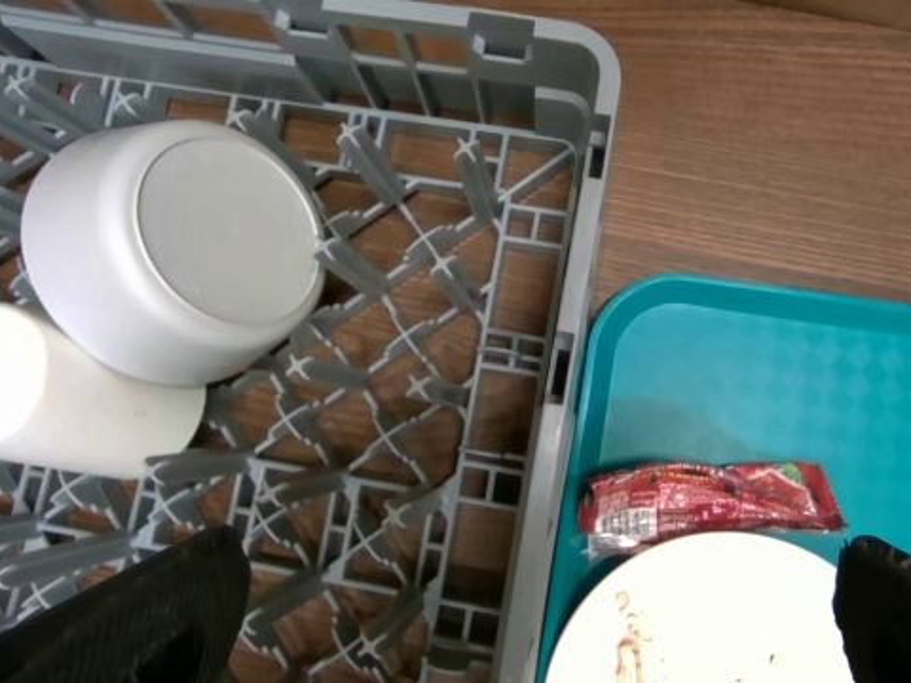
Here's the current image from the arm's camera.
I'm aiming for the red wrapper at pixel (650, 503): left or right from here?
Right.
how far left right up down to get on the plate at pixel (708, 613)
Right by 3.3 inches / down by 7.6 inches.
Should the end effector go left or right so it's aligned with the white cup at pixel (169, 224)?
Left.
fingertips to the white cup at pixel (169, 224), forward component along the tool axis only?
6.3 inches.
how far is the plate in front of gripper along the direction its pointing
6.0 inches.
Given the gripper's current pointing direction, how far ahead of the fingertips is the red wrapper?
6.9 inches.
